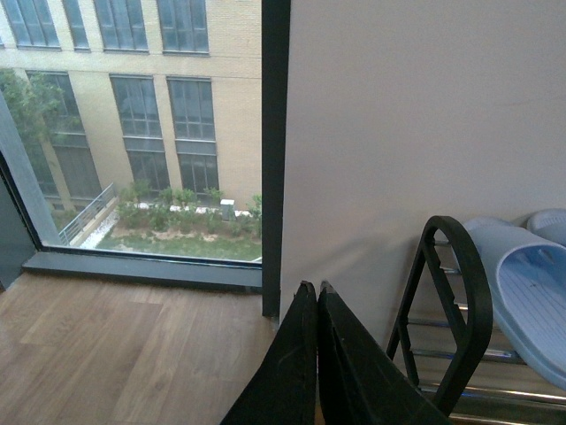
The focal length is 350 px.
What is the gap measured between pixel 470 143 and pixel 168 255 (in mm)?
912

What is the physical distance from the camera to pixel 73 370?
0.824 metres

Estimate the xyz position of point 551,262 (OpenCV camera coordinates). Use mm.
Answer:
(310, 52, 403)

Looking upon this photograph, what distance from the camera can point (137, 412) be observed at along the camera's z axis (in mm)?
743

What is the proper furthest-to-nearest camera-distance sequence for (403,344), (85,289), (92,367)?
(85,289) > (92,367) > (403,344)

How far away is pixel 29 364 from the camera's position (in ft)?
2.752

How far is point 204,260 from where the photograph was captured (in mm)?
1077

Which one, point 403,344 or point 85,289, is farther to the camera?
point 85,289

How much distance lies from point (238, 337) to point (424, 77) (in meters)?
0.734

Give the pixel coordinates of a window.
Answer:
[132,132]

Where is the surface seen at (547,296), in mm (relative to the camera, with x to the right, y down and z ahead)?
(288, 86, 379)

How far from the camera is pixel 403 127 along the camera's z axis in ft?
1.413

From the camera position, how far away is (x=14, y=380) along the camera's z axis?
807mm

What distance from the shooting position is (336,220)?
0.513 metres

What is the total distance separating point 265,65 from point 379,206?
0.785 ft

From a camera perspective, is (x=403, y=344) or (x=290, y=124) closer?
(x=290, y=124)

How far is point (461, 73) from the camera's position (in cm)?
39.1

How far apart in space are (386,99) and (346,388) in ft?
1.324
